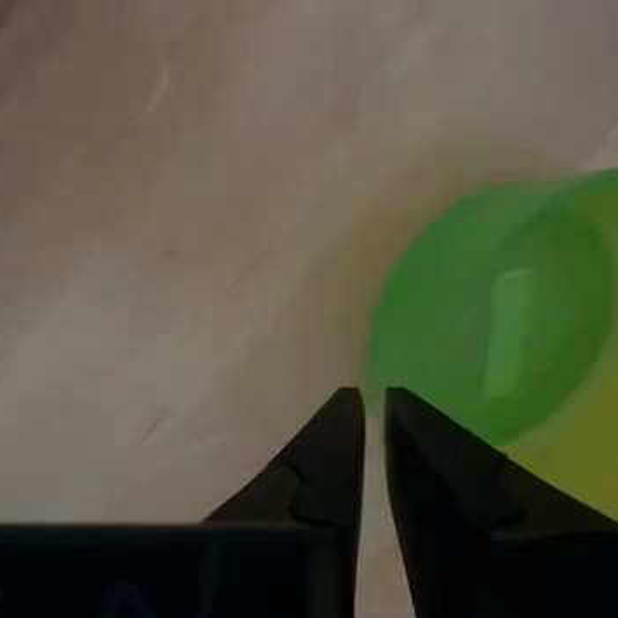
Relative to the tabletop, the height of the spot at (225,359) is 0.0 centimetres.
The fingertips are 6.2 centimetres off the tabletop.
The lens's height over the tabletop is 14.6 centimetres.
